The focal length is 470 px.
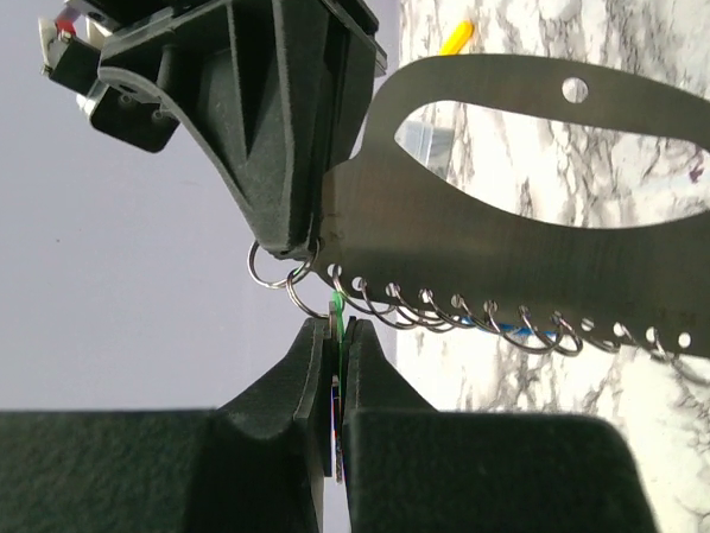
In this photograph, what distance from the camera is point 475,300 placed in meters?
0.136

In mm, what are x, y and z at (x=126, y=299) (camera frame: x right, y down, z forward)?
(-309, 45, 633)

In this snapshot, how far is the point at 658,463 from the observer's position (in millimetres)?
309

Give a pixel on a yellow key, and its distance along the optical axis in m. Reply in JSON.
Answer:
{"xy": [456, 36], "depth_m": 0.565}

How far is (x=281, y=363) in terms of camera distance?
0.102 metres

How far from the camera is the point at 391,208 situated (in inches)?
5.41

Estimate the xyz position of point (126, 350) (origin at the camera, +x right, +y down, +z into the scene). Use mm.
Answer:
(-309, 114, 631)

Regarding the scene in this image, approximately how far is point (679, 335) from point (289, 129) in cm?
12.6

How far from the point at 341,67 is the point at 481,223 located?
0.231 ft

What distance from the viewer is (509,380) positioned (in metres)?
0.471

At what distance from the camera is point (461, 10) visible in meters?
0.579

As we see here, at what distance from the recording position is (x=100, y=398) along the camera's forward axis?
0.618 meters

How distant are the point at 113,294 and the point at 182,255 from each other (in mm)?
102

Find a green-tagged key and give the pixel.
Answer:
(334, 306)

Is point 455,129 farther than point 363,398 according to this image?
Yes

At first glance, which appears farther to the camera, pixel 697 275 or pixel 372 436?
pixel 697 275

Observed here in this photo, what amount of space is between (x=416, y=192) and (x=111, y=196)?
60.9 centimetres

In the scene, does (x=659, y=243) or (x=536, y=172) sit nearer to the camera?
(x=659, y=243)

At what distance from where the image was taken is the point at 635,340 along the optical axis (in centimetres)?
13.0
